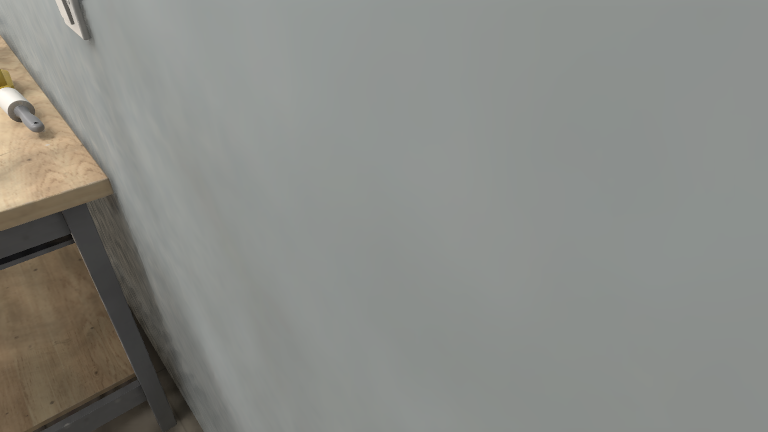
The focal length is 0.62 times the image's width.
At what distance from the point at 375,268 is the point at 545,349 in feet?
0.356

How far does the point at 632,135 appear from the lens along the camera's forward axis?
0.440 feet

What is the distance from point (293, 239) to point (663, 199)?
0.259 meters

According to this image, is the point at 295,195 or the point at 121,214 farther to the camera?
the point at 121,214

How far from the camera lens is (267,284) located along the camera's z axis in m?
0.436

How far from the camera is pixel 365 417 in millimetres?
374

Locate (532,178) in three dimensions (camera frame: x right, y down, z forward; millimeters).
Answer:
(51, -13, 166)

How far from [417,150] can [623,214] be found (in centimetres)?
8.8

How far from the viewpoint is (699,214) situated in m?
0.128

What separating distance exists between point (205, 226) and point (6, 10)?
1.150 meters

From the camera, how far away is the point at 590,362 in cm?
17.7

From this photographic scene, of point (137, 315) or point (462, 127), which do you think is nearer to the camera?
point (462, 127)

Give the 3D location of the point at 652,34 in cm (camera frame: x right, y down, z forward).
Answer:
(6.7, -4.5, 12.1)

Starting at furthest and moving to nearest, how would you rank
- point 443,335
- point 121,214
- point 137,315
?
point 137,315
point 121,214
point 443,335

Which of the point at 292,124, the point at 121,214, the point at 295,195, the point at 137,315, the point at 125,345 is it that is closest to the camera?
the point at 292,124

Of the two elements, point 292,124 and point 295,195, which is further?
point 295,195

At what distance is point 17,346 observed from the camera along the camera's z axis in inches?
54.23

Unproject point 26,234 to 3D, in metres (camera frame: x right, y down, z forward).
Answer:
(-0.691, 0.036, 0.940)

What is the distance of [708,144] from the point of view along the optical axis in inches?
4.74

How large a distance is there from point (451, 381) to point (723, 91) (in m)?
0.189

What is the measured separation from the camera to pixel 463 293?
220mm

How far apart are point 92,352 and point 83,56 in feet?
3.271

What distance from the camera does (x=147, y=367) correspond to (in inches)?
50.47
